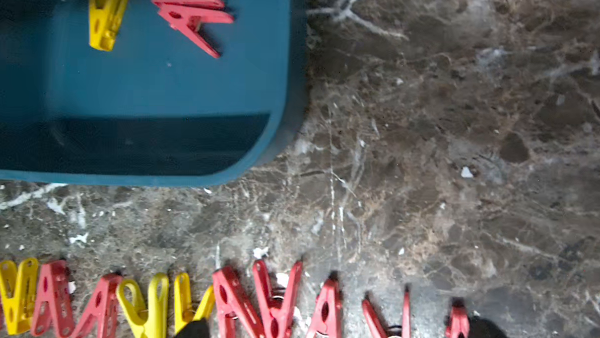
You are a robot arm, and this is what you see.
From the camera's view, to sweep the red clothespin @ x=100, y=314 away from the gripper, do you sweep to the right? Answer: no
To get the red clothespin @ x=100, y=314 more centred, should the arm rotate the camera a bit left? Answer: yes
